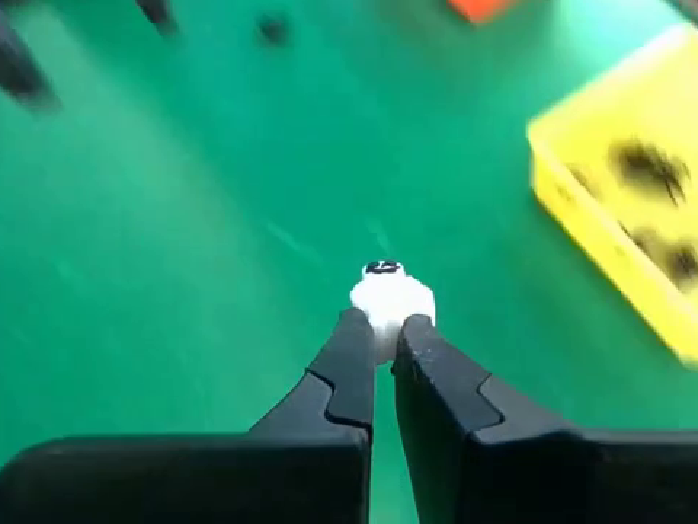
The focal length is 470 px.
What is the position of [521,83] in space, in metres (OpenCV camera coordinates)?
(0.116, -0.120, 0.317)

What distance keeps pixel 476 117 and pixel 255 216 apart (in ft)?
0.520

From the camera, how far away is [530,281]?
27.5cm

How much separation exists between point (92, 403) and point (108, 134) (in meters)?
0.183

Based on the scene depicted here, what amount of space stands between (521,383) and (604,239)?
0.089 meters

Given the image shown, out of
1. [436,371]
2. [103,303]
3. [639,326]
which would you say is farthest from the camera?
[103,303]

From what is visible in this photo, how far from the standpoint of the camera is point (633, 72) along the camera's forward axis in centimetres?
24.7

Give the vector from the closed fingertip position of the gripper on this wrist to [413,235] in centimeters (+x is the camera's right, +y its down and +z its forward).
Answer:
(2.8, -3.4, 18.2)

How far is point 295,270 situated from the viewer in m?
0.291

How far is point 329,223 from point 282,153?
6.0cm

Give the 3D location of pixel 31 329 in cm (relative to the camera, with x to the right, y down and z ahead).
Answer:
(-19.7, 4.2, 29.5)

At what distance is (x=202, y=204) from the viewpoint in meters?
0.311

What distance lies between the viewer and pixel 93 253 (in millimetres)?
307

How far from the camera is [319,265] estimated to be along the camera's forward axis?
29.0cm

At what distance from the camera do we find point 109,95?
1.134 feet

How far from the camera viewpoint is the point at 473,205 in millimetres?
293

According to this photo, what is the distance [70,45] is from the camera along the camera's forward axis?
36.5 cm

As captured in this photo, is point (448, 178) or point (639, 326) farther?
point (448, 178)

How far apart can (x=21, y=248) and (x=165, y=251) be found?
100 mm

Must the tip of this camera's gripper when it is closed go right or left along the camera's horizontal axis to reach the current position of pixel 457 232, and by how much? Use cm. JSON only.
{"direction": "right", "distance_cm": 5.4}

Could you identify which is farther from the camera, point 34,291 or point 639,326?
point 34,291

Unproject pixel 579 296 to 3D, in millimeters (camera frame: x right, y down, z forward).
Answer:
(132, 19, 270)

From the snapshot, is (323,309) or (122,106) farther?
(122,106)

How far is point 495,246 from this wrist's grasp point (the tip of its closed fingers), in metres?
0.192

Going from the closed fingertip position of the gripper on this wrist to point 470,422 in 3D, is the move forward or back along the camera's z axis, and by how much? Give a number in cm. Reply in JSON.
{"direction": "back", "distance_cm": 4.8}

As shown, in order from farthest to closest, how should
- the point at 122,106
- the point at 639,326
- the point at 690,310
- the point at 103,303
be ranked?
the point at 122,106, the point at 103,303, the point at 639,326, the point at 690,310

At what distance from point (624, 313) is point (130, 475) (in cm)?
28.6
